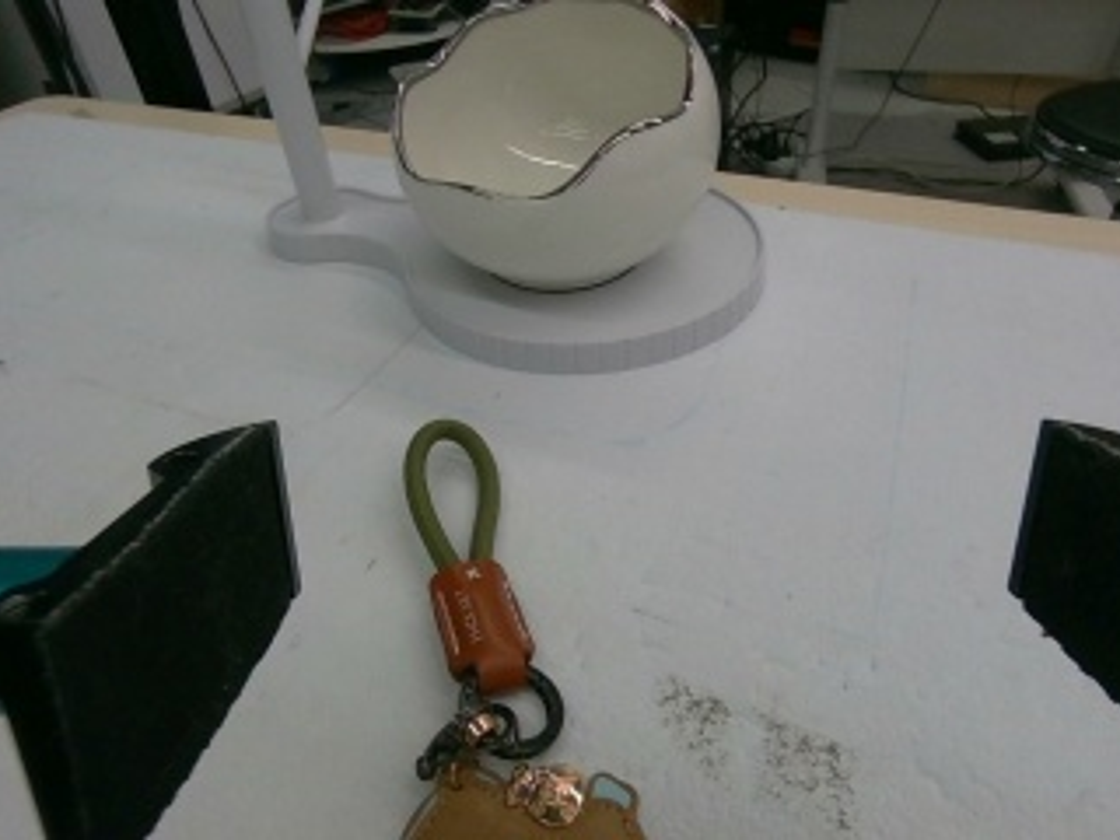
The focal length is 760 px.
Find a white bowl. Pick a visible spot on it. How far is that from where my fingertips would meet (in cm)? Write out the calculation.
Where the fingertips would meet: at (629, 477), depth ≈ 11.2 cm
White bowl: at (558, 113), depth ≈ 35.6 cm
Ahead = object depth - fingertip depth = 35.6 - 11.2 = 24.4 cm
Right of the fingertips ≈ -1.4 cm
Down from the fingertips ≈ -15.3 cm
Straight-line distance = sqrt(ahead^2 + right^2 + down^2) = sqrt(24.4^2 + (-1.4)^2 + (-15.3)^2) = 28.8 cm
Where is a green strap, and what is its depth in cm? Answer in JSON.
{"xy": [442, 428], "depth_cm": 26.4}
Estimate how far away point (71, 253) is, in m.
0.41
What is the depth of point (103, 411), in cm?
30.2
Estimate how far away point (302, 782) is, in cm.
18.7
